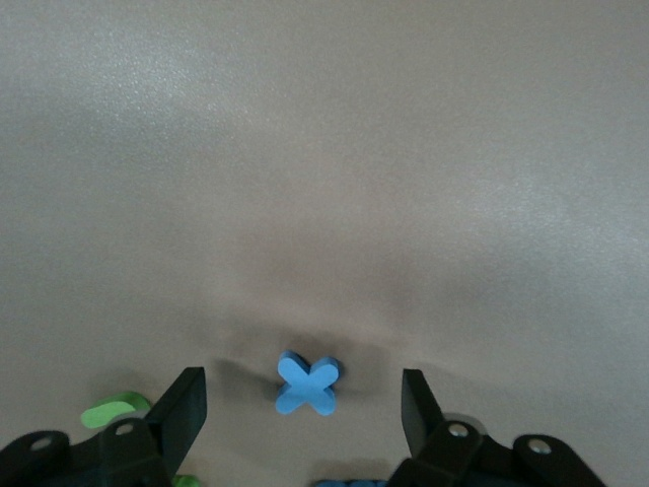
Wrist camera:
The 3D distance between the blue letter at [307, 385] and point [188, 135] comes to 0.107 meters.
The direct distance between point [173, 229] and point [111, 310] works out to 0.043 meters.
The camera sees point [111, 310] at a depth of 0.159 meters.
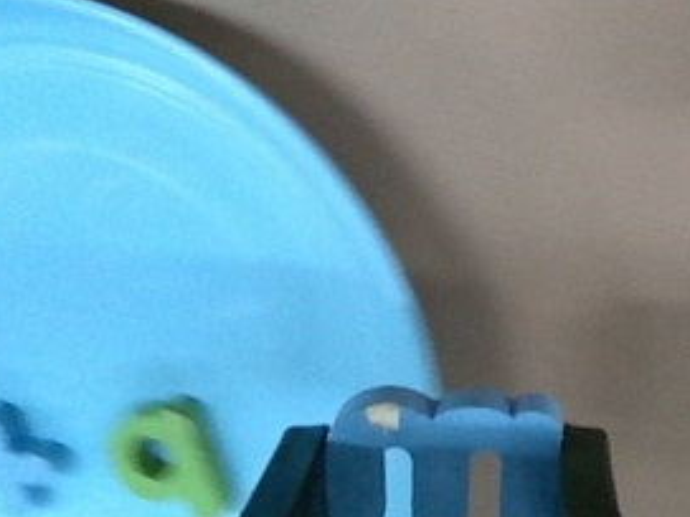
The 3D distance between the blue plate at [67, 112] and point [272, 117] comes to 0.064 meters.
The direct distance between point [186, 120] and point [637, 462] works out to 0.132 meters.
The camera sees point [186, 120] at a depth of 0.229 meters.
